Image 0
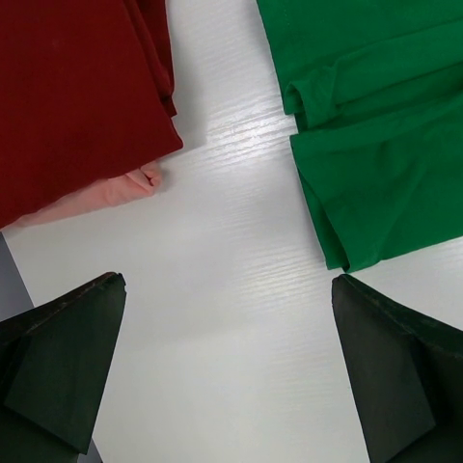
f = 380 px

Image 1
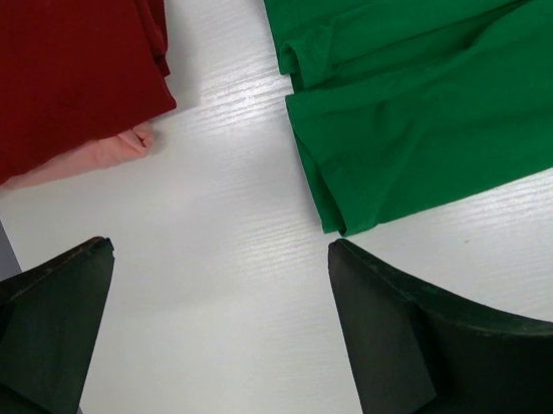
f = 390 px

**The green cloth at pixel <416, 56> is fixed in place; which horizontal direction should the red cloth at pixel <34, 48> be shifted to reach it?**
Right.

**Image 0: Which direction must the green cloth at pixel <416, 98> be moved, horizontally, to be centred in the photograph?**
Left.

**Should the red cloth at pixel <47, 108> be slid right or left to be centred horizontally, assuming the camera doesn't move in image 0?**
Right.

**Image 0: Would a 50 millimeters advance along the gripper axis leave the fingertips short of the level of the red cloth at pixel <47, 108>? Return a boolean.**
True

